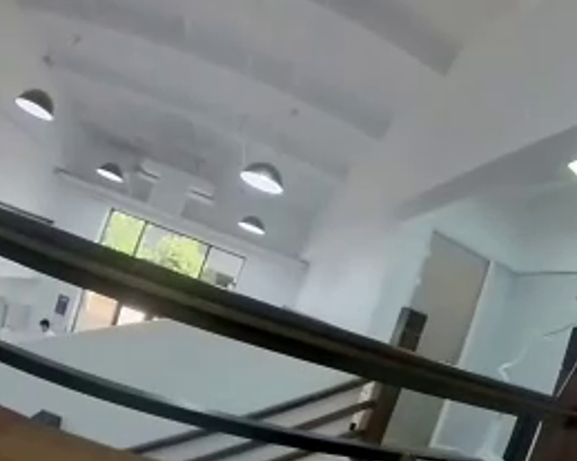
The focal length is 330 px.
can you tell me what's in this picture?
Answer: it's a tilted, blurry view of a bright white room with a high ceiling, hanging dome lamps, a window with greenery outside and dark rails across the front.
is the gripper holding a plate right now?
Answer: no, there's no plate in view.
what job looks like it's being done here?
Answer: no clear task is visible, the camera just seems to be pointed up across a room.
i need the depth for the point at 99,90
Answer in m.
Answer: It's roughly 5.80m from the lens.
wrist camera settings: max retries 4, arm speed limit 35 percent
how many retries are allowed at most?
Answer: 4 retries
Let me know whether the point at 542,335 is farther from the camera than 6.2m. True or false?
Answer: false
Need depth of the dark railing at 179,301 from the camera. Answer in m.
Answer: That's 0.58m.
